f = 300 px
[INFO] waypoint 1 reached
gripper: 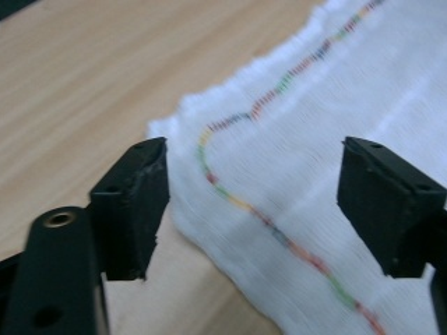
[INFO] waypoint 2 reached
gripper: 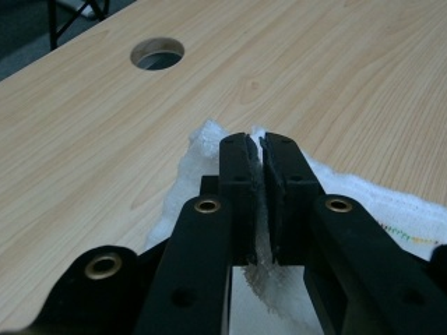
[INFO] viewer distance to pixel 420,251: 6.4 inches
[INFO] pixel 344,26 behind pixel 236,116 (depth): 2.4 inches
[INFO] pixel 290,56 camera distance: 10.7 inches
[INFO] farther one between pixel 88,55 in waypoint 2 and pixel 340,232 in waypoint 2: pixel 88,55 in waypoint 2
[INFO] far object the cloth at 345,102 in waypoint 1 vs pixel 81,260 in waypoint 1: the cloth at 345,102 in waypoint 1
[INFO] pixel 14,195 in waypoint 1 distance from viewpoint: 6.5 inches
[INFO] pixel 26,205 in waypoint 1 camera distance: 6.4 inches
